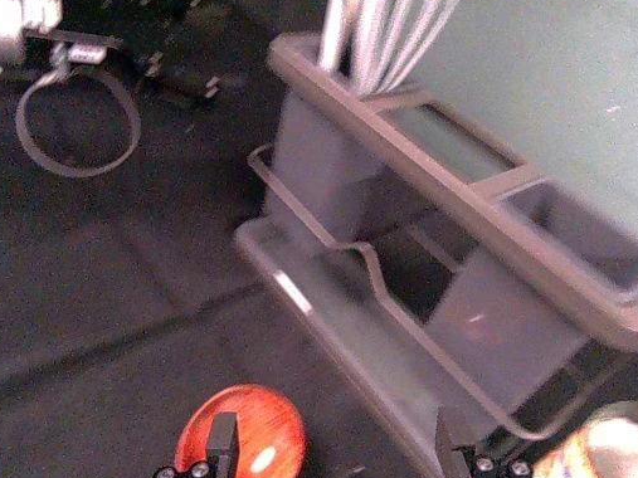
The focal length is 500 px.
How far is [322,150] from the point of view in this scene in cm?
29.3

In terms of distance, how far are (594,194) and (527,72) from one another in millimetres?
212

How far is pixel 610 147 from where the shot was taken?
0.714 meters

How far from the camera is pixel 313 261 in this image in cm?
37.9

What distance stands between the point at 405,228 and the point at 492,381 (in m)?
0.236

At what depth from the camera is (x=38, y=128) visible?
43.9 centimetres

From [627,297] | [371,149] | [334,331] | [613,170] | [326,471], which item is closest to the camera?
[627,297]

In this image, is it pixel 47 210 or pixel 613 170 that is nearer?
pixel 47 210

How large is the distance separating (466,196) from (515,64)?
668 mm

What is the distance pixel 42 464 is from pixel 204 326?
4.78 inches

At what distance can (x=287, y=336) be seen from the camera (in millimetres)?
341

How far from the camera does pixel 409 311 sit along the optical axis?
1.279 feet

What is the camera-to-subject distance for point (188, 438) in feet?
0.819

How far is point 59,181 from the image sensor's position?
1.308ft

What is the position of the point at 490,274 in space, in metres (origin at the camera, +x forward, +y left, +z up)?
(0.226, -0.077, -0.016)

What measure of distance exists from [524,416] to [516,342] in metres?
0.147

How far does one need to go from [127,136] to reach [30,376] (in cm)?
24.6

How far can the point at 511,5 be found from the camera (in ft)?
2.490

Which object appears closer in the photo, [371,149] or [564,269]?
[564,269]

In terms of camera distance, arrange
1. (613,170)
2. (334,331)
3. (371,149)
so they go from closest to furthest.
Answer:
(371,149)
(334,331)
(613,170)

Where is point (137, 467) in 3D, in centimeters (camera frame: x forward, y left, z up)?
(26.3, 9.8, -12.4)

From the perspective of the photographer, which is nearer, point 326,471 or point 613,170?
point 326,471

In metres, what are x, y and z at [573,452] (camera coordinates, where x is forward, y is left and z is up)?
(0.231, -0.118, -0.099)
